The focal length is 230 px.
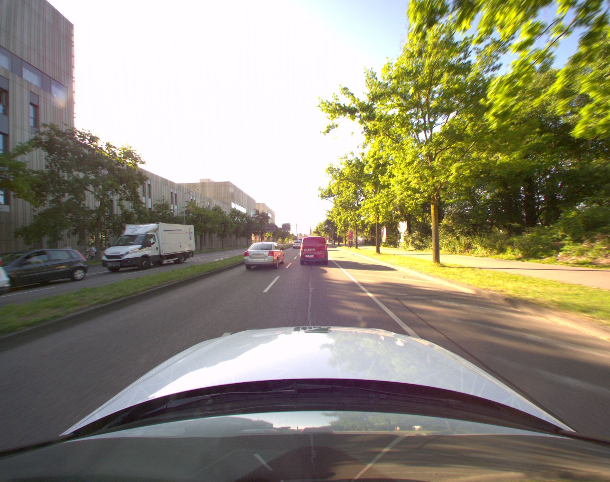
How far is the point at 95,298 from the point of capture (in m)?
5.18

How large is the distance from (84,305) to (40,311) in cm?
60

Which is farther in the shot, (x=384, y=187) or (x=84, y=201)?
(x=84, y=201)

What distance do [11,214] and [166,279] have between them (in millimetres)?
25534

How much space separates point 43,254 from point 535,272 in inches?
738

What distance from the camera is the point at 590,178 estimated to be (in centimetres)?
1324

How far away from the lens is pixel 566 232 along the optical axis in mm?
12138

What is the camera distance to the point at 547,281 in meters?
6.78

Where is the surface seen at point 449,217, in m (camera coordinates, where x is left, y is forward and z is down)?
(-11.77, 19.13, -1.84)

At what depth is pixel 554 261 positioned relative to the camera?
10.4m

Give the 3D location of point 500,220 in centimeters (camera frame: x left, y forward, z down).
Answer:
(-1450, 1728, -140)

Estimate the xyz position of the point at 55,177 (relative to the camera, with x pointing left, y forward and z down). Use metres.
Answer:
(20.28, 18.27, -4.90)

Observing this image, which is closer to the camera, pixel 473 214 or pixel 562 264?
pixel 562 264

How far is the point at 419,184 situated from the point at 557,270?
598cm

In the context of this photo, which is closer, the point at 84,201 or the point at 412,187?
the point at 412,187

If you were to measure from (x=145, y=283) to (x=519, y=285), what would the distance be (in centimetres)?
1087

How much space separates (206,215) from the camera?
41.6 meters

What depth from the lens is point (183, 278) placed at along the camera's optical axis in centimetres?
815

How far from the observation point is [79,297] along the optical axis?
5.20 m

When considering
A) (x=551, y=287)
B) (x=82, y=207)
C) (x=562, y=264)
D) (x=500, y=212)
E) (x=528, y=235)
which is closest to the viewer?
(x=551, y=287)

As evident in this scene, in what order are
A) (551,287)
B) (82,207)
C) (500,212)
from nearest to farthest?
(551,287), (500,212), (82,207)

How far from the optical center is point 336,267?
42.2 feet

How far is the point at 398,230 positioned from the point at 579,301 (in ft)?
97.8
